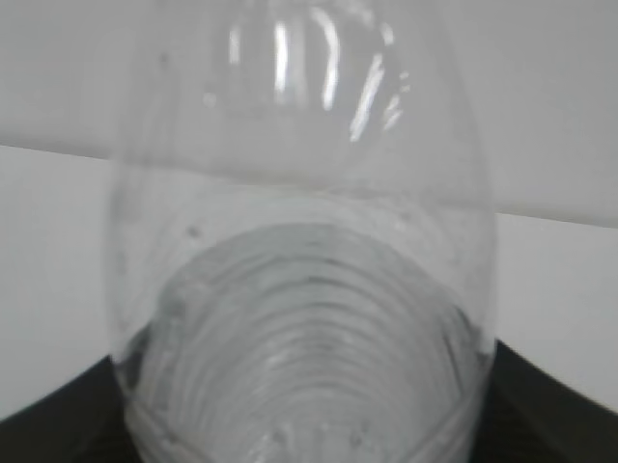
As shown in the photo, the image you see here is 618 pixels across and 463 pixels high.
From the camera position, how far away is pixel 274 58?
1.316 feet

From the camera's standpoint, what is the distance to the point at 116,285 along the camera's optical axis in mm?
352

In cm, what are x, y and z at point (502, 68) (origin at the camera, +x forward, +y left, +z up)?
(38.8, -15.6, 11.9)

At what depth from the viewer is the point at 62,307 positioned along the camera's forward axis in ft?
1.10

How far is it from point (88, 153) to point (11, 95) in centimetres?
9.2

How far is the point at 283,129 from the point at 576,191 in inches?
10.85

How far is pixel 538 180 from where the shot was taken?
441 mm

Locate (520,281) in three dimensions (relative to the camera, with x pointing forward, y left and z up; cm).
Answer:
(37.8, -16.6, -5.3)

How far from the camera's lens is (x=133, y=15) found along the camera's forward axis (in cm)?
41.8

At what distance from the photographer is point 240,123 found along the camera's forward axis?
0.41 m

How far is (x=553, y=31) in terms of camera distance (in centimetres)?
36.6

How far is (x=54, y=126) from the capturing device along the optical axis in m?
0.50

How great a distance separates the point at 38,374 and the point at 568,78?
0.43 m

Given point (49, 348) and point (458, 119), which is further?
point (458, 119)

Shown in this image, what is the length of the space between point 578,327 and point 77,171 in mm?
469

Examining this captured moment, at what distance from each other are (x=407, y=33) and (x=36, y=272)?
34.8 cm

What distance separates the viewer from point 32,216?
420 millimetres

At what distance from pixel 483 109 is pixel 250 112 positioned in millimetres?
200

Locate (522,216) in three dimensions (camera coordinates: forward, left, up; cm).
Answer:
(45.4, -20.2, -0.3)

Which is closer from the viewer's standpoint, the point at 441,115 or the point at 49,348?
the point at 49,348
